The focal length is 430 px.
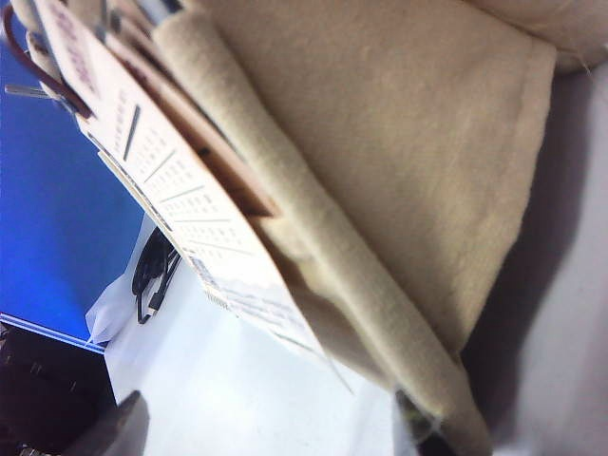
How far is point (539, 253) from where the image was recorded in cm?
12.5

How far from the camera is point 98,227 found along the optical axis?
0.58m

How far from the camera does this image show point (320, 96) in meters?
0.09

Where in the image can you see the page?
(162,181)

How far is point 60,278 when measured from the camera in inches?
22.13

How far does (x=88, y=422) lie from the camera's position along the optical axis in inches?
69.61

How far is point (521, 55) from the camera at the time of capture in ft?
0.40

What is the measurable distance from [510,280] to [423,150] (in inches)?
2.06

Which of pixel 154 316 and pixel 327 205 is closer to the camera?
pixel 327 205

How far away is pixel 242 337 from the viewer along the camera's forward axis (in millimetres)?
258

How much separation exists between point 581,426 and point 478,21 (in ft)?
0.34

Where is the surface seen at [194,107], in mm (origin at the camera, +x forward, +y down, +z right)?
(95, -26, -25)

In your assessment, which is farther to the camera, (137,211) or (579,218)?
(137,211)

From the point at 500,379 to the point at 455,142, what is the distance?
6.5cm

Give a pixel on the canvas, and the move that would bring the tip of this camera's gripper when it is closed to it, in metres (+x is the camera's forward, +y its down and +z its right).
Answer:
[380, 161], offset (0.005, -0.052, 0.025)

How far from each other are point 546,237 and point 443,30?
65mm

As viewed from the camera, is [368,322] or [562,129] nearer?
[368,322]

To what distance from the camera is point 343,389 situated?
0.543 feet

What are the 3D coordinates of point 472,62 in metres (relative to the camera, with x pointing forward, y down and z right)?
(0.115, -0.043, 0.043)
